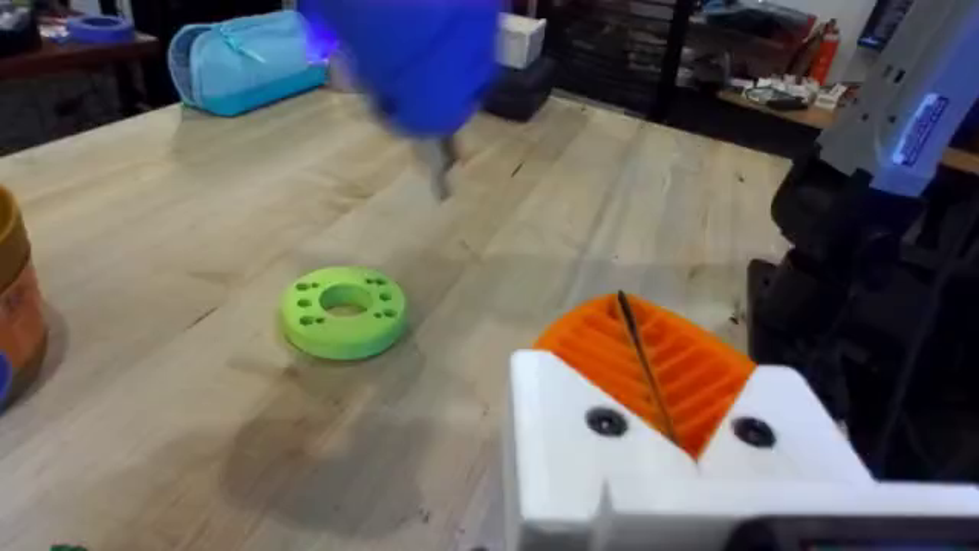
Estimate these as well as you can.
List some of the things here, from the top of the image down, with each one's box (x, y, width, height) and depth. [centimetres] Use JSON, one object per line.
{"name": "light blue pencil case", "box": [168, 11, 158, 105], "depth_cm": 69.4}
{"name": "white box", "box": [497, 14, 49, 55], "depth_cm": 84.4}
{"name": "blue tape roll", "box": [66, 15, 69, 29], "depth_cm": 124.8}
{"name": "green plastic ring", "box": [280, 266, 127, 94], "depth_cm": 42.2}

